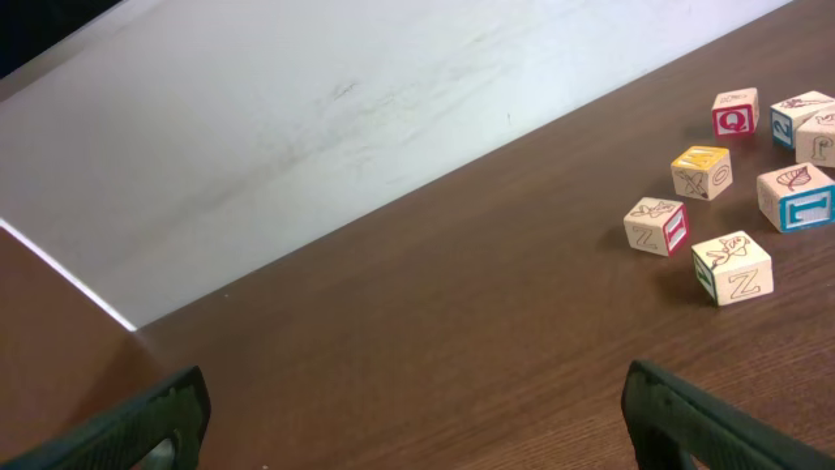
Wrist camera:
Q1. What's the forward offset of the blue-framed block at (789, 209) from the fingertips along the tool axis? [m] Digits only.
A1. 0.184

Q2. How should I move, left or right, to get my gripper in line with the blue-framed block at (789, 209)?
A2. right

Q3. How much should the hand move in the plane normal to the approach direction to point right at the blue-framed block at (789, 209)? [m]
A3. right by 0.243 and down by 0.032

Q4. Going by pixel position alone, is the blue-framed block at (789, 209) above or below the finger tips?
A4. above

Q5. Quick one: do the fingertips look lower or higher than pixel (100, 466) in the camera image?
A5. higher

